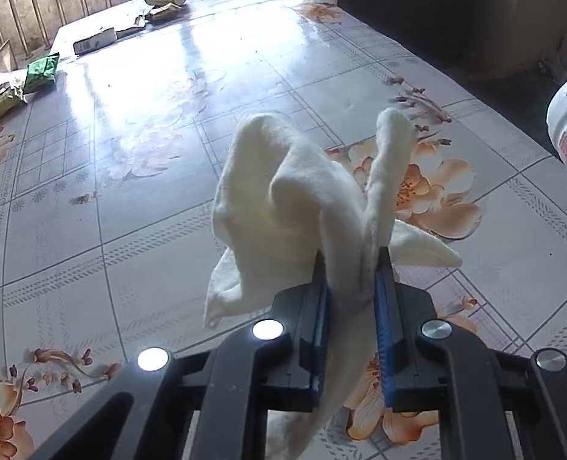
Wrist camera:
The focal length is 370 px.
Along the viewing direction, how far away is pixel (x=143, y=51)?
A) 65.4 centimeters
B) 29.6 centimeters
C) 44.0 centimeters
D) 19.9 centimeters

C

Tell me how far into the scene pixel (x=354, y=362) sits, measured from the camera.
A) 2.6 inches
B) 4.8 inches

B

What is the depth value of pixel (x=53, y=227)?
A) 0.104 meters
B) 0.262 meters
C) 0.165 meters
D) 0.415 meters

B

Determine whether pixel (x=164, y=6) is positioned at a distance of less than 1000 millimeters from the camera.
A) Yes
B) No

A

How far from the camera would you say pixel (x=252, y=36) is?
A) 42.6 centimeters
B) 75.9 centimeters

A

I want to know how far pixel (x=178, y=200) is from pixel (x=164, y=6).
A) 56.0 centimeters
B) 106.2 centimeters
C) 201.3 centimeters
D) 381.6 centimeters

A

